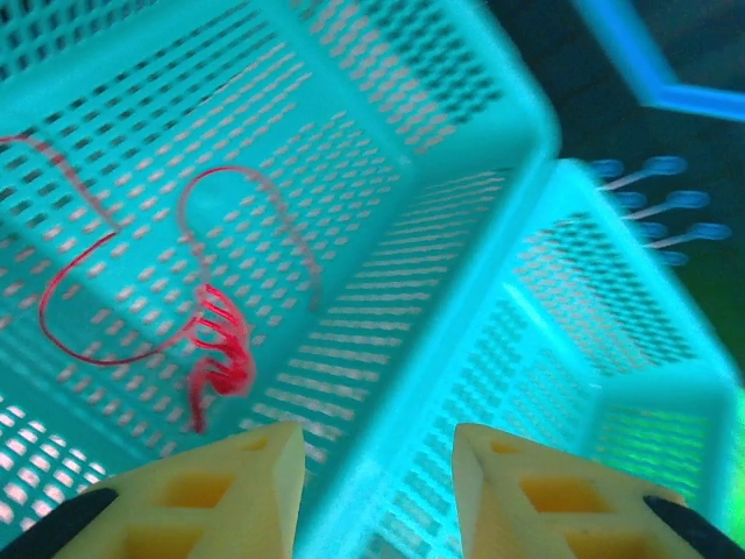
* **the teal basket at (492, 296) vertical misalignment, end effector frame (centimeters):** 4.5 down
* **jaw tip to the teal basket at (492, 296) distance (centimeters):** 16.3
